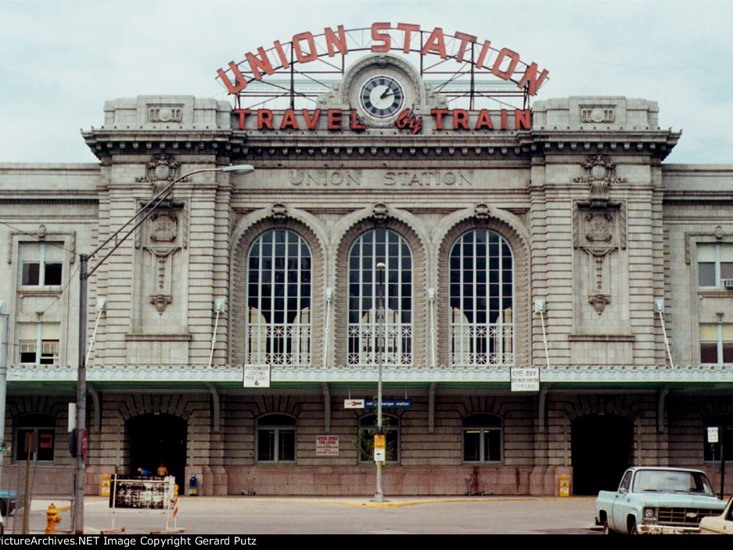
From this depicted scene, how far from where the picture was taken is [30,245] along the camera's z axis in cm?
5334

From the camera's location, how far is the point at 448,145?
51.3 meters

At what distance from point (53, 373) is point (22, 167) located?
11.6 metres

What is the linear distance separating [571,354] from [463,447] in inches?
253

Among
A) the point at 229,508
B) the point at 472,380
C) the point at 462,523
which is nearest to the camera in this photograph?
the point at 462,523

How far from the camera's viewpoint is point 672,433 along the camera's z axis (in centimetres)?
5078

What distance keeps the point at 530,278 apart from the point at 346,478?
12.3 meters

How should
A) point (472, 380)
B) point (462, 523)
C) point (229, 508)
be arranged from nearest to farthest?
point (462, 523) → point (229, 508) → point (472, 380)

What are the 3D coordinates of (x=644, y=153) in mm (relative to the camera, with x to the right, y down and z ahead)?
(12484, -5451, 50861)

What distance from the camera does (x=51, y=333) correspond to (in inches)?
2086

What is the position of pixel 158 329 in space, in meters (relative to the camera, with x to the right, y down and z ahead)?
(-9.19, 2.42, 50.23)

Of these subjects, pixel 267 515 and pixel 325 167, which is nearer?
pixel 267 515

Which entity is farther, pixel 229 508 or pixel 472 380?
pixel 472 380

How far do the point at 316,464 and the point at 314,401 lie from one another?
109 inches

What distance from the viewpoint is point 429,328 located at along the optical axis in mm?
51658

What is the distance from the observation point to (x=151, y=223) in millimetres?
51113

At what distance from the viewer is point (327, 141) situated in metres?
51.6

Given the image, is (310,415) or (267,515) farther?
(310,415)

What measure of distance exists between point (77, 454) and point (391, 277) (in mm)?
27393

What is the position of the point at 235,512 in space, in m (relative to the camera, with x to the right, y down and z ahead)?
(-4.14, 7.52, 36.05)

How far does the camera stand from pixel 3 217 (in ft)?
175

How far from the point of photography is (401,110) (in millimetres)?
52391

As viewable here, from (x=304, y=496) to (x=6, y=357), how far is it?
1386 cm
